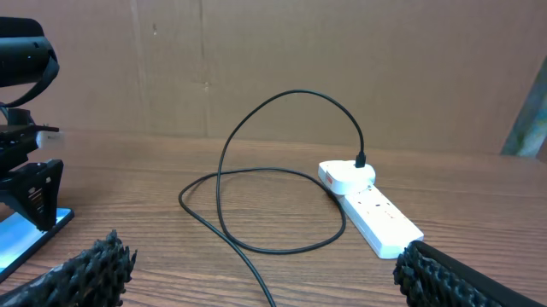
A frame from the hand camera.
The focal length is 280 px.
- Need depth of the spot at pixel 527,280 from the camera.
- 12.0 inches
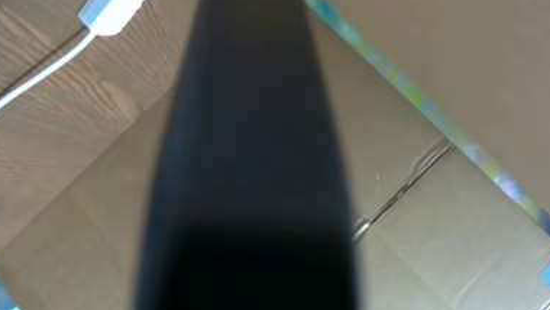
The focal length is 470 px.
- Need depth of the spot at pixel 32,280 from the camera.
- 34.1 inches
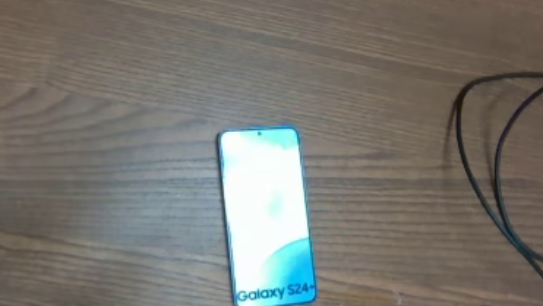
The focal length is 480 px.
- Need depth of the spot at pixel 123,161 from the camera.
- 15.4 inches
